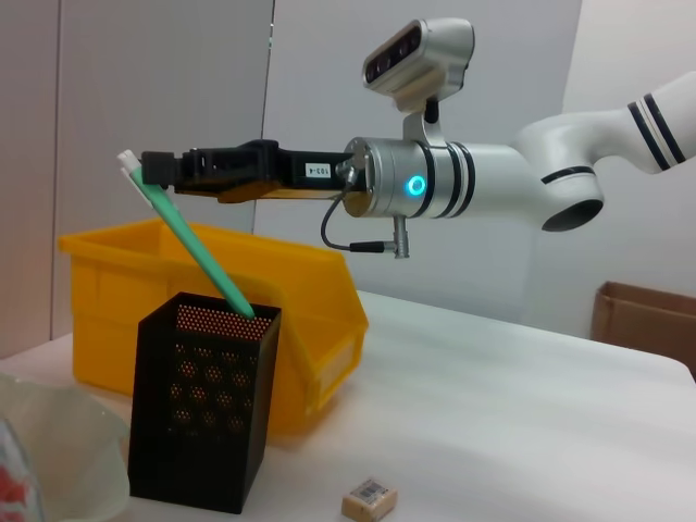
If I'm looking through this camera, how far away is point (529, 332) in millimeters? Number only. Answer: 835
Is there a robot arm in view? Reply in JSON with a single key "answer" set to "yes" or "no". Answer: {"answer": "yes"}
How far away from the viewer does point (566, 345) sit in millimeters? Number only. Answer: 805
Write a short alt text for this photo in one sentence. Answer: A white robot arm with a black gripper holds a green pen-like object over a black mesh holder, with a yellow bin behind it on a white table.
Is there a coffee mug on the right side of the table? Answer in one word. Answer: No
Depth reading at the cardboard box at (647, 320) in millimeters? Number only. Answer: 2641
